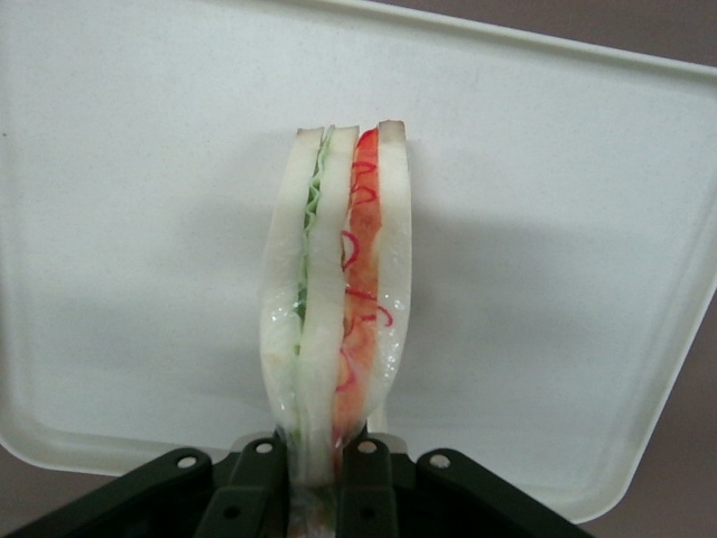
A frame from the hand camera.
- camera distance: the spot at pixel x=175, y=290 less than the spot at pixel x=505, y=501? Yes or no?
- no
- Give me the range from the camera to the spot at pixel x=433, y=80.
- 20.1 cm
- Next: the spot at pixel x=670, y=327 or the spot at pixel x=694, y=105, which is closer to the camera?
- the spot at pixel x=694, y=105
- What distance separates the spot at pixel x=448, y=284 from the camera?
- 23.2 cm
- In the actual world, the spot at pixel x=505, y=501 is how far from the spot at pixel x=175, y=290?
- 19.4 cm
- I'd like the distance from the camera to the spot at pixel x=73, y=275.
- 22.8 cm
